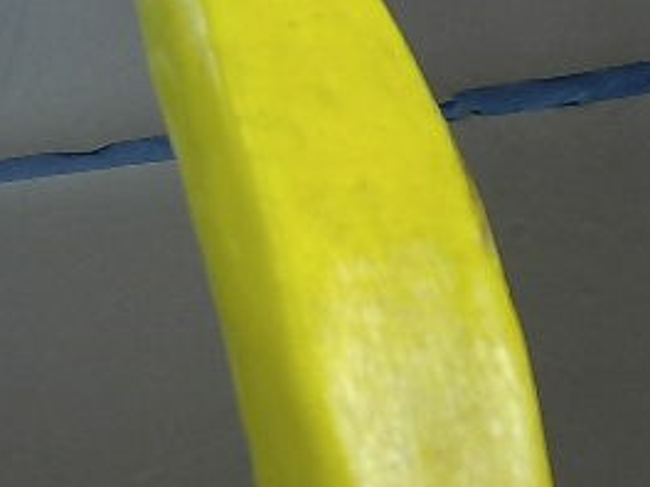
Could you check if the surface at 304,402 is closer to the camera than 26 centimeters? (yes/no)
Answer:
yes
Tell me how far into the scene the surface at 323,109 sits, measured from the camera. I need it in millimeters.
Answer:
129 millimeters, roughly.
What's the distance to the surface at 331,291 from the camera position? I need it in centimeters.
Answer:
The depth is 12.0 centimeters.
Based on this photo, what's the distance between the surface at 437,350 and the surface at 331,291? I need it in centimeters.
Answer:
Around 1.3 centimeters, point to point.
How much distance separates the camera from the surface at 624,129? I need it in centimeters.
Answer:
Its depth is about 33.3 centimeters.
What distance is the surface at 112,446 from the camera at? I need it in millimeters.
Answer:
405 millimeters, roughly.
